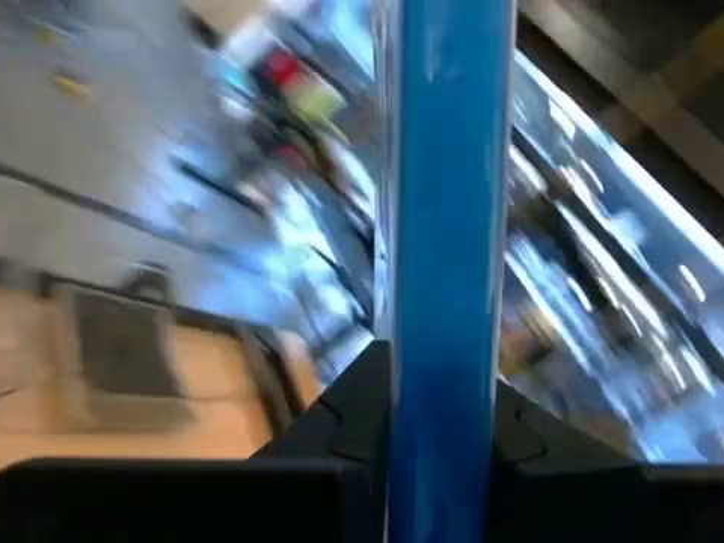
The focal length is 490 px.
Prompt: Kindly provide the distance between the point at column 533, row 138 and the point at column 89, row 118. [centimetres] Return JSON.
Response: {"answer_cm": 262.6}

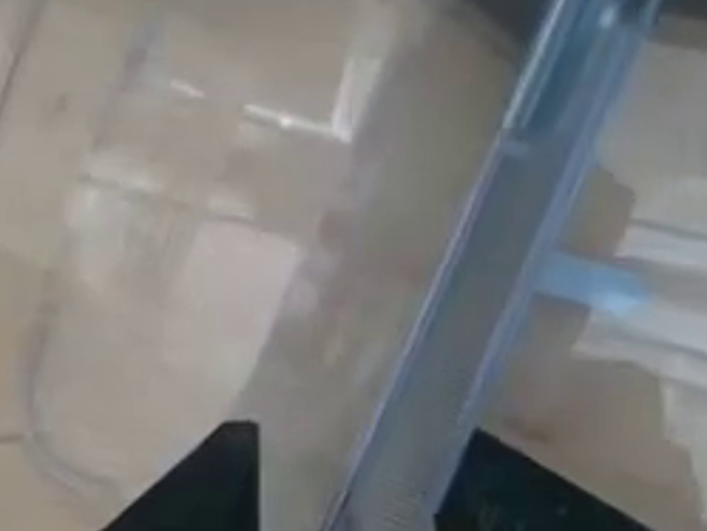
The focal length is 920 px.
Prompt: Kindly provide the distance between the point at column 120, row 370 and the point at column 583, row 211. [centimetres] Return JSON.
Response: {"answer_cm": 11.7}

